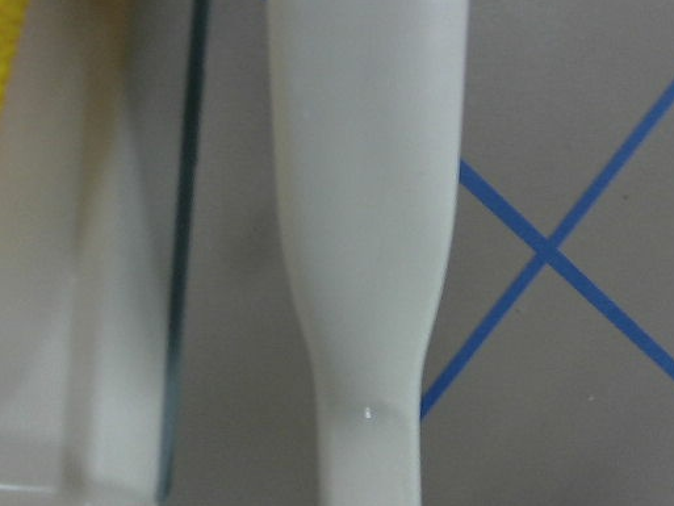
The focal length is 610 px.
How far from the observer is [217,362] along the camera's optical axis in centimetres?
31.9

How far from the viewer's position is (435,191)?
11.7 centimetres

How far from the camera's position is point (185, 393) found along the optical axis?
0.318 metres

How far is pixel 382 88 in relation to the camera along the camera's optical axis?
0.108 meters

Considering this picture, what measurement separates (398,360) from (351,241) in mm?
26

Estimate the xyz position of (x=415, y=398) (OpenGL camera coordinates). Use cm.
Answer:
(1.6, -3.0, -12.7)

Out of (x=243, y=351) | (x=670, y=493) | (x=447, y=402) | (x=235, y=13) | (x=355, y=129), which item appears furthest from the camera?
(x=670, y=493)

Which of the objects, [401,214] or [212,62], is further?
[212,62]

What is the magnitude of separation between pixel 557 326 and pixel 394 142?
1.004 ft

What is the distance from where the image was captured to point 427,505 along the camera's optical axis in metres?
0.383

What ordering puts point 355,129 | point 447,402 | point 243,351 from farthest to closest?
point 447,402 → point 243,351 → point 355,129

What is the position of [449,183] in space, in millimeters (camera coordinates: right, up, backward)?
(22, 14, -120)

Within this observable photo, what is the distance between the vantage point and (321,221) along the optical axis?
11.4 centimetres

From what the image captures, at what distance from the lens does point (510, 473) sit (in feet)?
1.301

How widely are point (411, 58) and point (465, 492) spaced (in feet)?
1.128

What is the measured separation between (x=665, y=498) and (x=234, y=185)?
0.384 meters

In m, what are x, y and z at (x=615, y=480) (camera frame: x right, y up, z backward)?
(0.192, -0.157, -0.427)

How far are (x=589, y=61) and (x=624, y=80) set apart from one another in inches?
1.09

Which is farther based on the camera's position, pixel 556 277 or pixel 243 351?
pixel 556 277

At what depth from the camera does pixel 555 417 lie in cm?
39.8

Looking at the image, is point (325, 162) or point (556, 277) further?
point (556, 277)

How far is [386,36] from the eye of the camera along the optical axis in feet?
0.347

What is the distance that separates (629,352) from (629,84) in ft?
0.560
